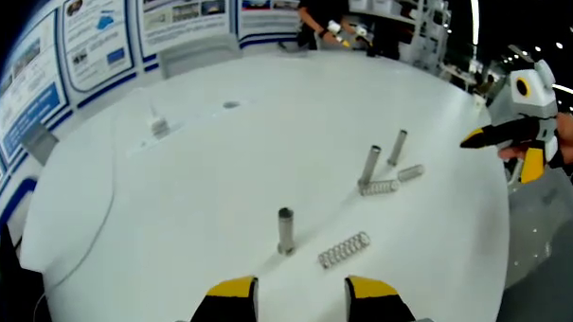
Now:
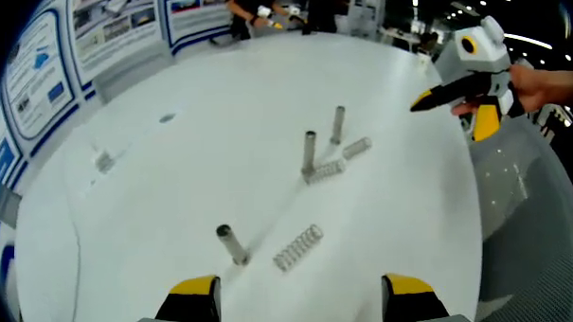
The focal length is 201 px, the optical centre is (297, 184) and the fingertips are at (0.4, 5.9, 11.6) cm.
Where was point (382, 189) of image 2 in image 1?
[426, 215]
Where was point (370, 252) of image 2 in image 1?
[406, 270]
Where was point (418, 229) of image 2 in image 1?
[450, 261]
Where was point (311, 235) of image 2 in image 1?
[358, 241]
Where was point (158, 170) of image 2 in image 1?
[216, 150]
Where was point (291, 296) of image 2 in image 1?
[327, 294]
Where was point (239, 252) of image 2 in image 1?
[289, 240]
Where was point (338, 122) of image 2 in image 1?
[398, 145]
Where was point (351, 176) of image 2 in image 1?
[401, 198]
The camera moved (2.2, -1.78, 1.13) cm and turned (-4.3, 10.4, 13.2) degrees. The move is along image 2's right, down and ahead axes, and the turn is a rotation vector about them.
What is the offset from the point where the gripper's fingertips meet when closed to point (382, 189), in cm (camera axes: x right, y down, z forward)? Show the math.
Same point in image 1: (426, 215)
Lens distortion: noticeable, but triangulation still works here
With the camera's turn undone = (426, 215) rotated by (4.3, -10.4, -13.2) degrees = (381, 174)
Disparity in y = 174 - 189 = -15 px
Pixels from centre = 174 - 184 = -10 px
Depth = (focal length * move down - pixels from centre * move ahead) / disparity = (201 * (-1.78) - (-10) * 1.13) / (-15) = (-357.78 - (-11.3)) / (-15) = -346.48 / (-15) = 23.1 cm
Right of the camera ~ 10.3 cm
Down from the camera ~ 0.6 cm
Offset = (right, down, depth) - fingertips = (10.3, 0.6, 23.1) - (0.4, 5.9, 11.6) = (9.9, -5.3, 11.5) cm
Between the fingers? no
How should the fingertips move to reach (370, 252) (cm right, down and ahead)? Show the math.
Same point in image 1: (406, 270)
Lens distortion: too large to triangulate
Depth by eye ~ 18.2 cm
Right of the camera ~ 7.2 cm
Down from the camera ~ 6.7 cm
Offset = (right, down, depth) - fingertips = (7.2, 6.7, 18.2) - (0.4, 5.9, 11.6) = (6.8, 0.8, 6.6) cm
Between the fingers? no
